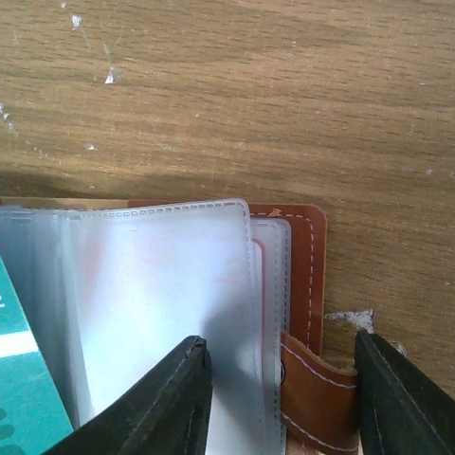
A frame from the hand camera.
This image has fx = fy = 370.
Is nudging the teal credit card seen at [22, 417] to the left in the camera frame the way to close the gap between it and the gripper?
no
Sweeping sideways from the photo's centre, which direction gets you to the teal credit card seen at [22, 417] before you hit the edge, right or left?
left
